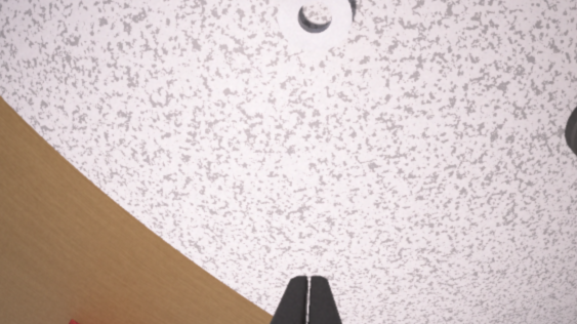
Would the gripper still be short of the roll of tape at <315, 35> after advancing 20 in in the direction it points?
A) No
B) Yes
A
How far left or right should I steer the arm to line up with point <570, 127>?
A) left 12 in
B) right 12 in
B
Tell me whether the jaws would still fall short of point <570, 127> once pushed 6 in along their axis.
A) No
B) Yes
B
